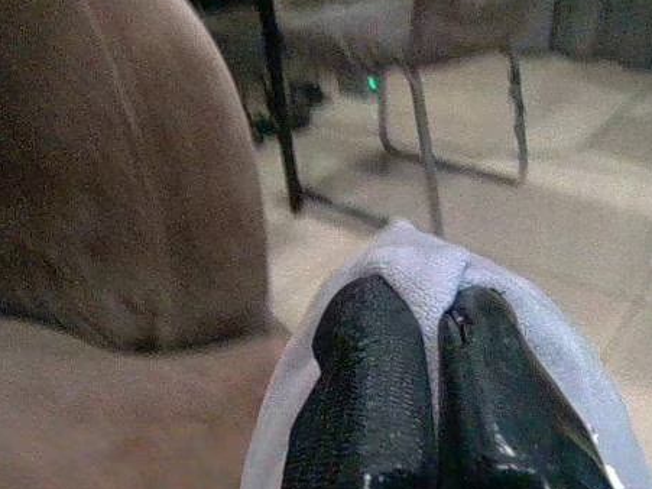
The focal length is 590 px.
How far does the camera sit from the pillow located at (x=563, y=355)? Somewhere near 9.4 cm.
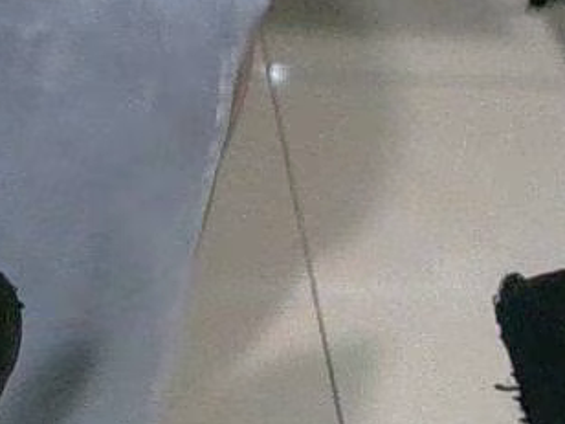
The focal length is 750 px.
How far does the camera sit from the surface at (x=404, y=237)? Somewhere near 90.1 cm.
